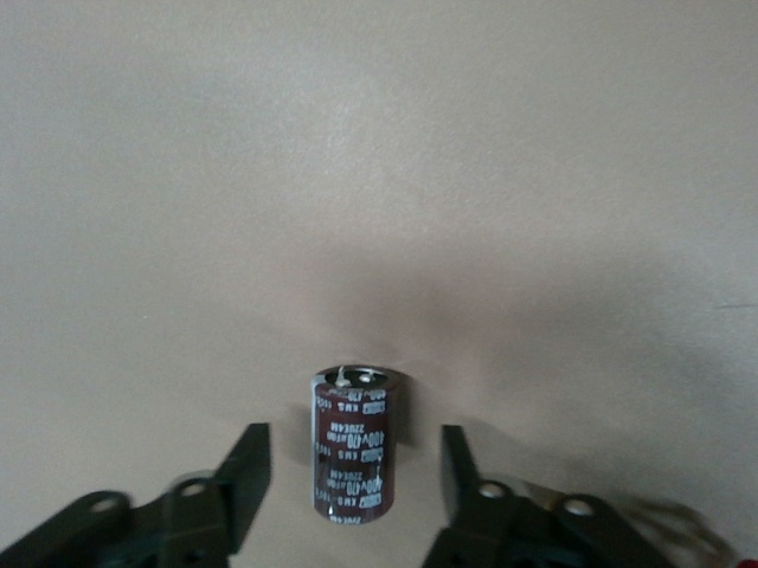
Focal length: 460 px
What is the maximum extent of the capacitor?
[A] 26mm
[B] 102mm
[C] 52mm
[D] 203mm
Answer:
[C] 52mm
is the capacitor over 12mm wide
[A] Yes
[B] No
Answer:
[A] Yes
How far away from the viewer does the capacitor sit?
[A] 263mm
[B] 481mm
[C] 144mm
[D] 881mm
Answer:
[C] 144mm
